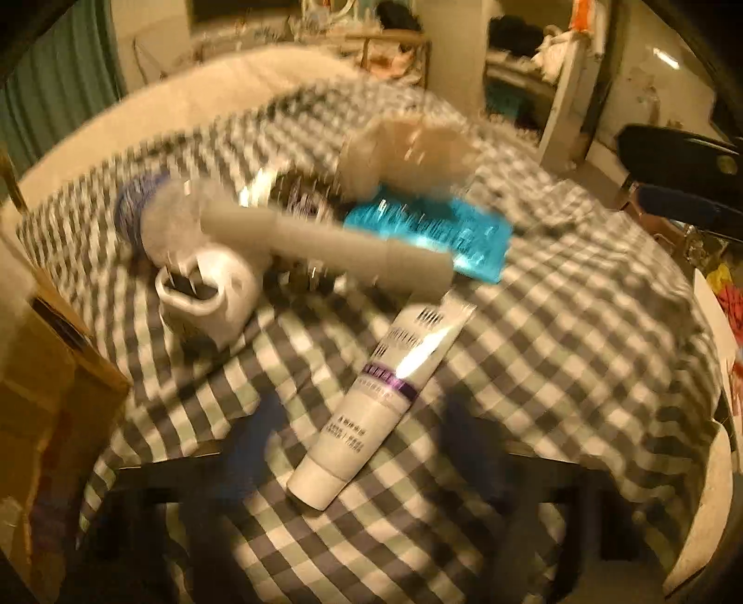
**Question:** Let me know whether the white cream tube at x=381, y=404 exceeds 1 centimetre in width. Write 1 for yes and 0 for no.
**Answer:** 1

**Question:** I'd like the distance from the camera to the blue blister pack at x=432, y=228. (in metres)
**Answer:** ~0.157 metres

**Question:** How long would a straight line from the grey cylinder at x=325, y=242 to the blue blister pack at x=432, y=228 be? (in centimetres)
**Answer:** ~7.0 centimetres

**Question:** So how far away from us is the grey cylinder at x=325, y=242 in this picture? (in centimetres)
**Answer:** ~12.2 centimetres

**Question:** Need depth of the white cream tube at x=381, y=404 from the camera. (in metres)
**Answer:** ~0.108 metres

